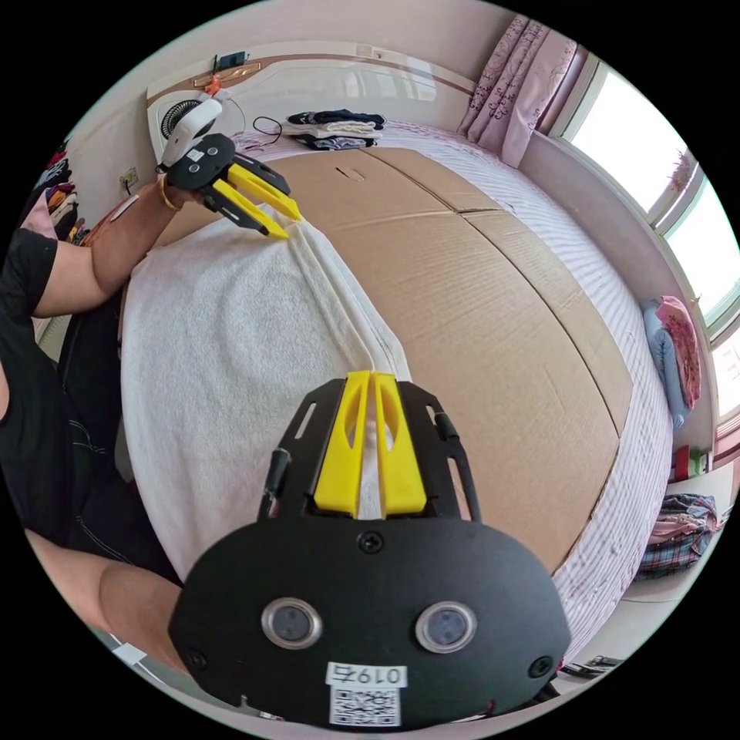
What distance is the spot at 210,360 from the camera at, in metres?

0.221 m

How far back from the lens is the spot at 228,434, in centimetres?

19.5 cm

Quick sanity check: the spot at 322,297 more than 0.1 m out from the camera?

yes

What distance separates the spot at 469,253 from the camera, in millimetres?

366 mm

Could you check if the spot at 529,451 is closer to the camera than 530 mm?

yes

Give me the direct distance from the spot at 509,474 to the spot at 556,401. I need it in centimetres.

16.2 cm

